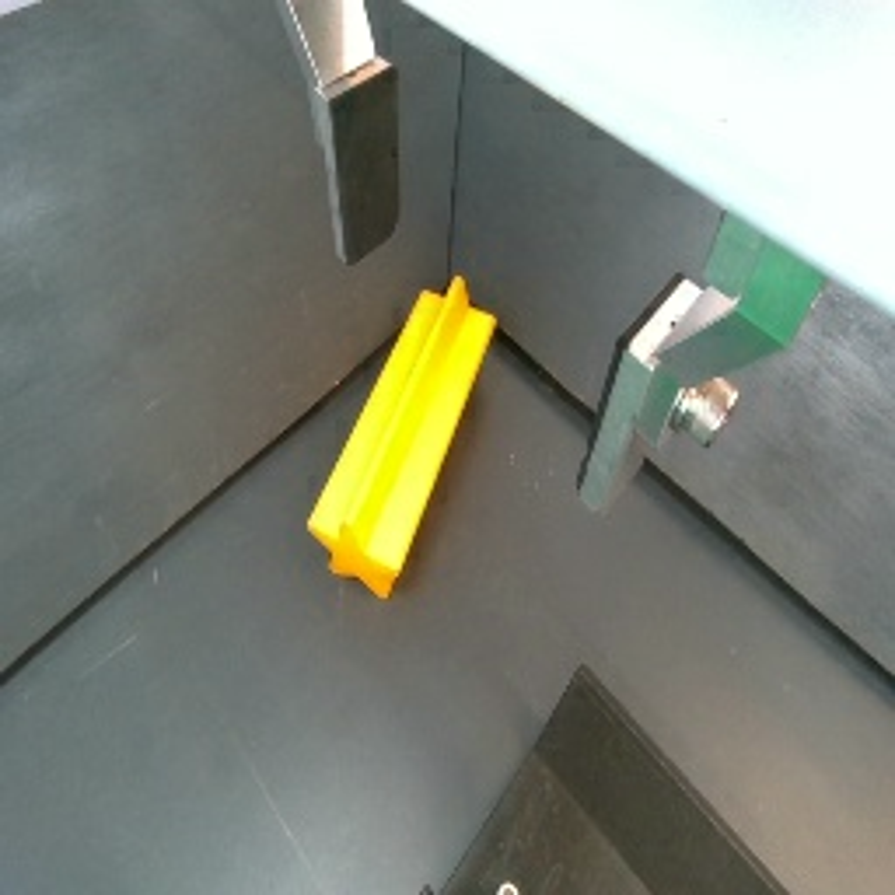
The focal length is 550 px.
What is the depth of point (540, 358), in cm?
37.3
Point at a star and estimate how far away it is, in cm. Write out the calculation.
Location: (396, 445)
Endpoints: (362, 414), (450, 449)
Size in the image = sqrt((450 - 362)^2 + (449 - 414)^2) = 95 px
Actual size ≈ 5.4 cm
Distance from the camera = focal length * actual size / size in the image = 550 * 5.4 / 95 = 31.3 cm
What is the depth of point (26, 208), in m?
0.28
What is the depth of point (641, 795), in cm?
23.5
